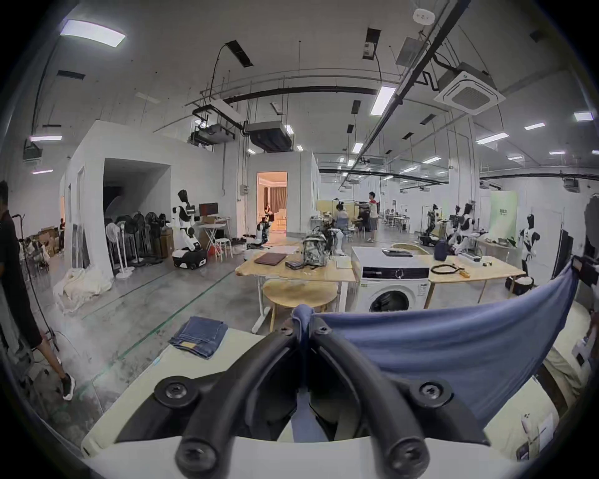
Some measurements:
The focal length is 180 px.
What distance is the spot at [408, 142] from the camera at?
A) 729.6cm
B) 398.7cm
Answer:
A) 729.6cm
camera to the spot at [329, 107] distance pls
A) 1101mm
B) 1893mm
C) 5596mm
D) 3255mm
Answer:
C) 5596mm
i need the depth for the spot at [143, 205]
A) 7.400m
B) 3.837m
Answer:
B) 3.837m
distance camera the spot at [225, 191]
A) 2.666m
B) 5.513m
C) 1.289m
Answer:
B) 5.513m
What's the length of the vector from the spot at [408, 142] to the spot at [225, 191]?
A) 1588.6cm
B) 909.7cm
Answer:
B) 909.7cm
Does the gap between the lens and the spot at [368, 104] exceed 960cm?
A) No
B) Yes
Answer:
A) No
